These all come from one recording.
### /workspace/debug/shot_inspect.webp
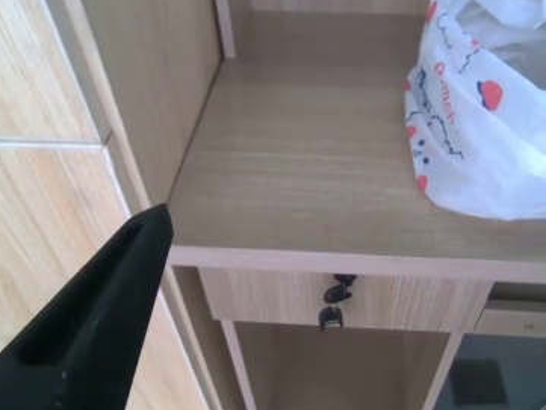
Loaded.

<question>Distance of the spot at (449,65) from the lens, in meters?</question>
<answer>Approximately 0.471 m</answer>
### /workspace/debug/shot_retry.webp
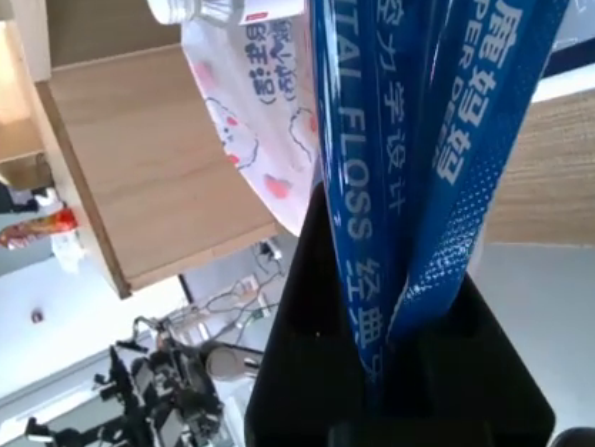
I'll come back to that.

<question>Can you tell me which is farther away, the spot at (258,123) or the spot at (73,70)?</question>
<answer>The spot at (73,70)</answer>
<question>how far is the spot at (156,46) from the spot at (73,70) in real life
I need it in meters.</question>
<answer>Approximately 0.124 m</answer>
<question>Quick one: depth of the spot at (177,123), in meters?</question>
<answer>Approximately 0.747 m</answer>
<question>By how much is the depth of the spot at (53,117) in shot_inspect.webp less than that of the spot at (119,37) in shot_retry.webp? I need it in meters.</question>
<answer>0.307 m</answer>
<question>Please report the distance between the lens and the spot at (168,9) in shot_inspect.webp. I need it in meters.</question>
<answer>Approximately 0.497 m</answer>
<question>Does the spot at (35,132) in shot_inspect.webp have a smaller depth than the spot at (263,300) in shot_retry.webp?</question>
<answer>Yes</answer>
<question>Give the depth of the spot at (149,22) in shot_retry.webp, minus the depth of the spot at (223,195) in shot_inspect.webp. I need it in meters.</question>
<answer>0.198 m</answer>
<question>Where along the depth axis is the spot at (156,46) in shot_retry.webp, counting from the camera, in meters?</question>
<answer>Approximately 0.717 m</answer>
